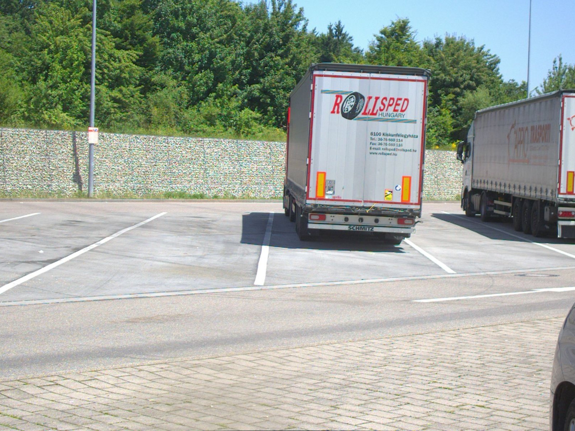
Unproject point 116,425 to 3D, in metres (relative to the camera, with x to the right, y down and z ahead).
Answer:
(-0.99, 1.20, 7.12)

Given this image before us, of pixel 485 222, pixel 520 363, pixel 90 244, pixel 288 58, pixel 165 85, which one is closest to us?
pixel 520 363

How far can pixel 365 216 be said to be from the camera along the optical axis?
88.4 feet

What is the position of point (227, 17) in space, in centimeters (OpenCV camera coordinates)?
(-292, -957, 5996)

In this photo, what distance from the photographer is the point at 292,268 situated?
867 inches

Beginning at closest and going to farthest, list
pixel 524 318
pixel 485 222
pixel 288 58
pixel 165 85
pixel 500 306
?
1. pixel 524 318
2. pixel 500 306
3. pixel 485 222
4. pixel 165 85
5. pixel 288 58

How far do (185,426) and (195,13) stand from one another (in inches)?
2048

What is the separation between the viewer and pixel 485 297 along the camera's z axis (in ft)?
56.7

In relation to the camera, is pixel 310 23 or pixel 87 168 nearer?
pixel 87 168

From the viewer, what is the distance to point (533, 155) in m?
36.6

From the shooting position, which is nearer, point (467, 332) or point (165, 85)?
point (467, 332)

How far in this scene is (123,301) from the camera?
16.1 meters

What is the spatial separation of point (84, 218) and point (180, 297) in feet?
59.7

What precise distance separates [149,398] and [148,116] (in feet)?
151

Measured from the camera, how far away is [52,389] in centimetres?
804

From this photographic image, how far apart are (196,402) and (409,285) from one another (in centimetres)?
1202

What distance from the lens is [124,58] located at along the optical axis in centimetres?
5365

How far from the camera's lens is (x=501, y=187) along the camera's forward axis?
4157 centimetres

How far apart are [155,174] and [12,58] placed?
738cm

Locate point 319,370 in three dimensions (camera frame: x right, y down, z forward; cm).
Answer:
(24, 117, 936)

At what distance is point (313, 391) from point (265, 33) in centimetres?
5221

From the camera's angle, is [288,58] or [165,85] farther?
[288,58]

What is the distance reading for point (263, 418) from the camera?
7471 millimetres
